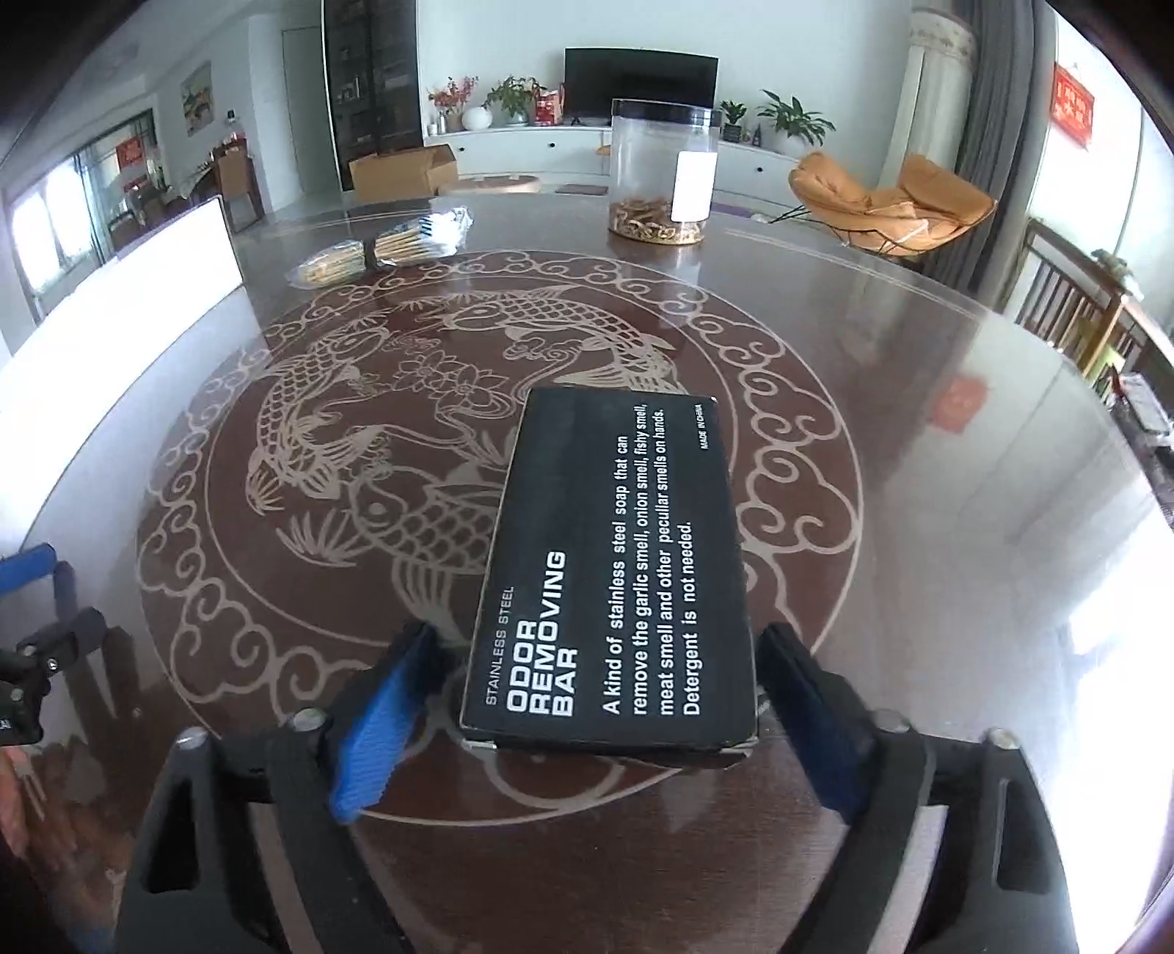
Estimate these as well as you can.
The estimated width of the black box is 6 cm.
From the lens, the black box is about 11 cm away.
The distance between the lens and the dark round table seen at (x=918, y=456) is 18 cm.
